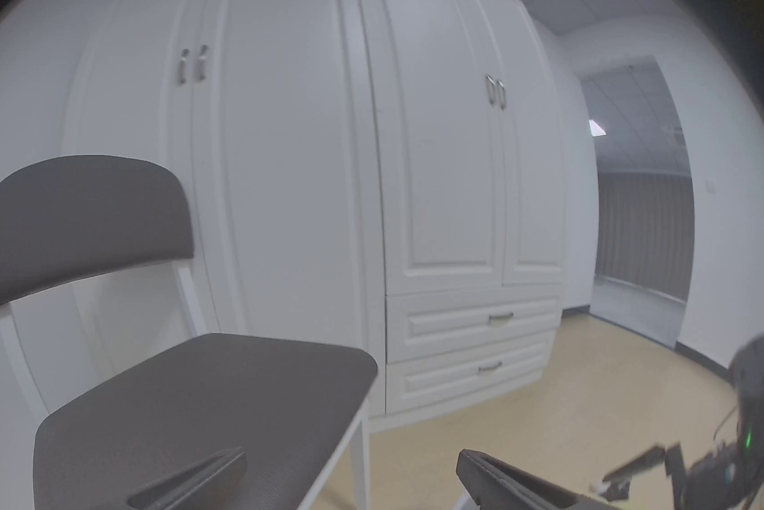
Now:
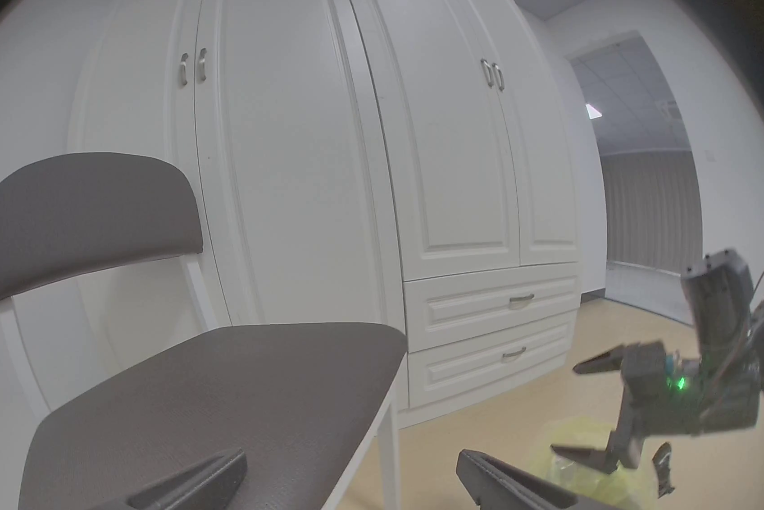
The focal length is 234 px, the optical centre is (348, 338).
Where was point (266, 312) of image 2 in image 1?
[252, 318]
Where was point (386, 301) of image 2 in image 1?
[368, 314]
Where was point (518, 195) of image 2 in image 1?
[507, 216]
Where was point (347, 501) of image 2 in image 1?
[322, 500]
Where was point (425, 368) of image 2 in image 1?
[403, 377]
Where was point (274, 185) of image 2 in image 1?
[266, 196]
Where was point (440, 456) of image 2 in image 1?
[413, 459]
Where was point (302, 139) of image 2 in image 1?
[297, 150]
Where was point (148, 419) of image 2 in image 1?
[148, 433]
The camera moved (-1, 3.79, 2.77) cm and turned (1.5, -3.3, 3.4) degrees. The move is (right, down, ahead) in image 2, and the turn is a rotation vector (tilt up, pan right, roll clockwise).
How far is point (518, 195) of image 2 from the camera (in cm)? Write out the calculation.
Same point in image 1: (507, 216)
Lens distortion: too large to triangulate
Depth by eye ≈ 51.2 cm
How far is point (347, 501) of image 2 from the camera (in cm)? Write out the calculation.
Same point in image 1: (322, 500)
Lens distortion: too large to triangulate
Depth by eye ≈ 48.6 cm
